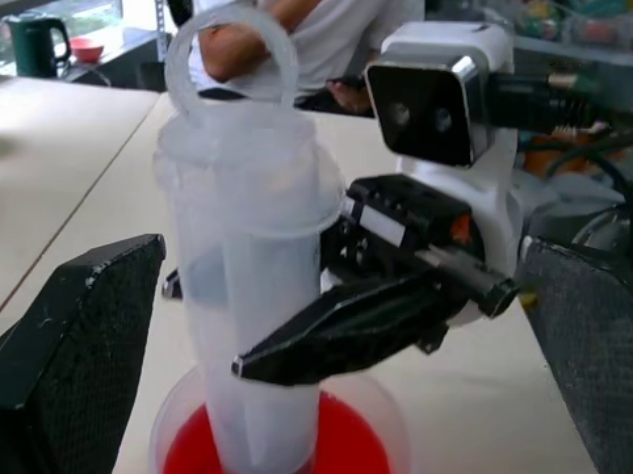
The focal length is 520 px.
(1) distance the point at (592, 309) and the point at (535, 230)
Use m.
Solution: 0.190
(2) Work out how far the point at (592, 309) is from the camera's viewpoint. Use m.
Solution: 0.079
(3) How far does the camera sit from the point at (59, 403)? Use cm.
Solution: 6.2
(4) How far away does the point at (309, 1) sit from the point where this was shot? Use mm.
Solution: 932
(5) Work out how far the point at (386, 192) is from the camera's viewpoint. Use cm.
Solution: 18.4
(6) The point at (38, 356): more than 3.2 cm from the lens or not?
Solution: yes
